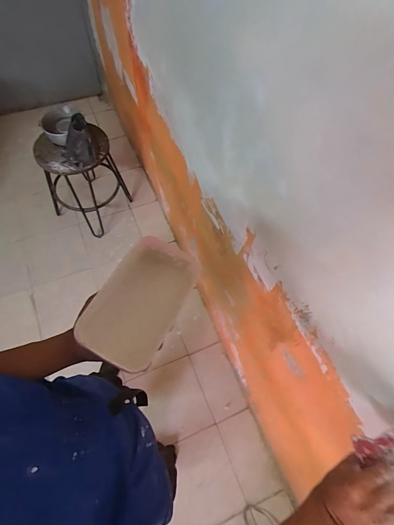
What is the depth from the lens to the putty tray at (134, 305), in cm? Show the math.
Edge pixels: (173, 244), (103, 360)
Physical size across the view ≈ 19.7 cm
Apparent size = √((173 − 103)² + (360 − 244)²) = 135 px
Focal length ≈ 300 px
Depth = focal length × physical size ÷ apparent size = 300 × 19.7 ÷ 135 = 43.8 cm
